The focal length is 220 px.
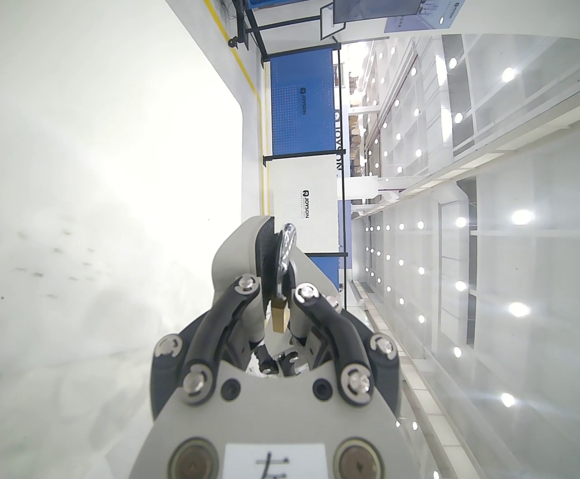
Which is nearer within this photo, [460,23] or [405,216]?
[460,23]

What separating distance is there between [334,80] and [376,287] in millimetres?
8713

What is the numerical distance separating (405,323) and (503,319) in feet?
11.37

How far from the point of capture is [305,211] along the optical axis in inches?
124.32

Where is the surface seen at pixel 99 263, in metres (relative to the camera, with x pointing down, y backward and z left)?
(0.025, -0.221, 0.193)

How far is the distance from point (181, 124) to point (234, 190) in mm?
235

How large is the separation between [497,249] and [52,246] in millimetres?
7433

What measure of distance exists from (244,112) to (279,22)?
3.546ft

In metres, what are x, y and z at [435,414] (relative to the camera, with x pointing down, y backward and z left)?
(5.067, -5.827, -4.450)

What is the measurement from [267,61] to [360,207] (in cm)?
721.4

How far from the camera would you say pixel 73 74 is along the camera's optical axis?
18.2cm

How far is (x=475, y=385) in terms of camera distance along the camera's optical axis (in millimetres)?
5266

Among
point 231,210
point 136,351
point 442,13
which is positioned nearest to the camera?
point 136,351

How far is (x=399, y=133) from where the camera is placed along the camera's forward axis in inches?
300.65

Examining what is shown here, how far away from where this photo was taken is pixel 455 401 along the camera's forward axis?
569.9 centimetres

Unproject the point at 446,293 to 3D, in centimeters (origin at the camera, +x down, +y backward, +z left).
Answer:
(167.5, -652.6, -509.7)

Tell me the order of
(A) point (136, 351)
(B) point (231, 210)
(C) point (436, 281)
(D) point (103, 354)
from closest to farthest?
(D) point (103, 354) → (A) point (136, 351) → (B) point (231, 210) → (C) point (436, 281)

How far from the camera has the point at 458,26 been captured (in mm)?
2383

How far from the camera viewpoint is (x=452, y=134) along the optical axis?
18.946 feet

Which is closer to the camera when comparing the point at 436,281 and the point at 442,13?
the point at 442,13

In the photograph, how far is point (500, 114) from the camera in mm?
4348

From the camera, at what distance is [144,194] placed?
0.28 metres

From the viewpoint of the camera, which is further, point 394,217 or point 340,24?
point 394,217
